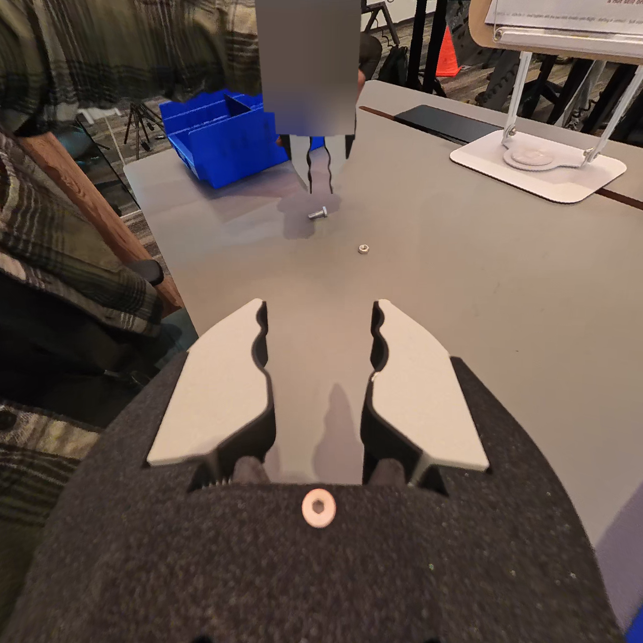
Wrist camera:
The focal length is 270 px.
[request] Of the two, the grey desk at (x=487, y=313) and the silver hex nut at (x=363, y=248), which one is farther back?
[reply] the silver hex nut
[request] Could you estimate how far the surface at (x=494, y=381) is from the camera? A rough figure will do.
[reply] 25 cm
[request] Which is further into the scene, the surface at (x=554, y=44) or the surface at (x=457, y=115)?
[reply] the surface at (x=457, y=115)
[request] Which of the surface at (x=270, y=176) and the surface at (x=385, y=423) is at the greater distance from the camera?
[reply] the surface at (x=270, y=176)
